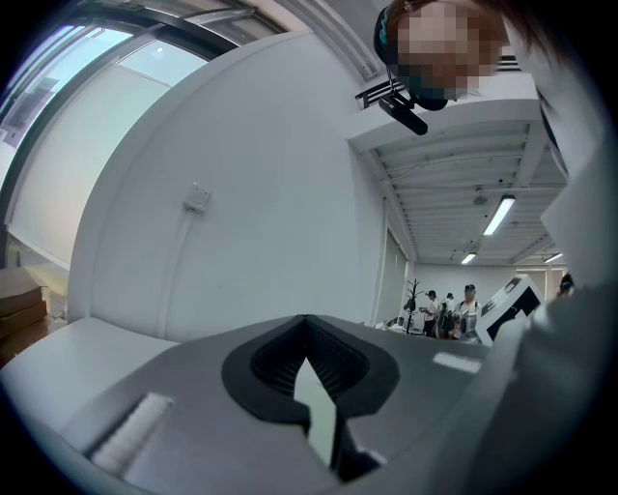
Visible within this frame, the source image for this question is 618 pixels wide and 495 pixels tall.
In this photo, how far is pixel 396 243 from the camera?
10.097 ft

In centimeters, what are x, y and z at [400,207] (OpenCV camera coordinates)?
(168.1, -64.7, 225.3)

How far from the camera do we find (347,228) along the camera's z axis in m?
1.12

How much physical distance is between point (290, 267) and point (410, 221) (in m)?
3.11

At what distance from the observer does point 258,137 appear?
598 mm

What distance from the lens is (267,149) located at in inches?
25.15

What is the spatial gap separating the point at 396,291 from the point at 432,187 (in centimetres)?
266.5

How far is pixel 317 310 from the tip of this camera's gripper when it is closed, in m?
0.83

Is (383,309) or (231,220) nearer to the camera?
(231,220)

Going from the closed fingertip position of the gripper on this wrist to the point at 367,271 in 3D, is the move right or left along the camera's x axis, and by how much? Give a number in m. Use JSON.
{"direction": "right", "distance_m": 0.639}

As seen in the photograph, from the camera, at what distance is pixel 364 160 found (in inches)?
56.68

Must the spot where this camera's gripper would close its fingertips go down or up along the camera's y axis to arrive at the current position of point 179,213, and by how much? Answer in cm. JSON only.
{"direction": "up", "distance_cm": 15.9}

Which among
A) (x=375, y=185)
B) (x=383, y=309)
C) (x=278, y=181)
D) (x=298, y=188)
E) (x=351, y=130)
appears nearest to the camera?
(x=278, y=181)

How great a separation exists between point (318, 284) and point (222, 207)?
66.4cm

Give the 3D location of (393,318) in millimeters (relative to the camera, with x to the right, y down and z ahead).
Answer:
(2402, 2028, 3329)

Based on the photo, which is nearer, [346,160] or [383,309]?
[346,160]

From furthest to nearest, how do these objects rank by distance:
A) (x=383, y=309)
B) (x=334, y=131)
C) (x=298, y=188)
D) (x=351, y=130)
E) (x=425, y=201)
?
(x=383, y=309)
(x=425, y=201)
(x=351, y=130)
(x=334, y=131)
(x=298, y=188)

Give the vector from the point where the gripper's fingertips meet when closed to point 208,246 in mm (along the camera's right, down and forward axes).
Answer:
(-359, -46, 360)

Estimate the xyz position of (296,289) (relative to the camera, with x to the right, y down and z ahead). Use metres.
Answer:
(-0.043, 0.243, 0.749)

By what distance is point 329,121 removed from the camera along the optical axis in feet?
3.40

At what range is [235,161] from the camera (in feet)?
1.74

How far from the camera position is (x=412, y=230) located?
2.98m

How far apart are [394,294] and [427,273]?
188.9 cm

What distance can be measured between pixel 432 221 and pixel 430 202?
0.73 metres

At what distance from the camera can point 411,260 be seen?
13.853ft

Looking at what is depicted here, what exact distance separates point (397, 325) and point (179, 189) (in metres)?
4.84

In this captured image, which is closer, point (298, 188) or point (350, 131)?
point (298, 188)
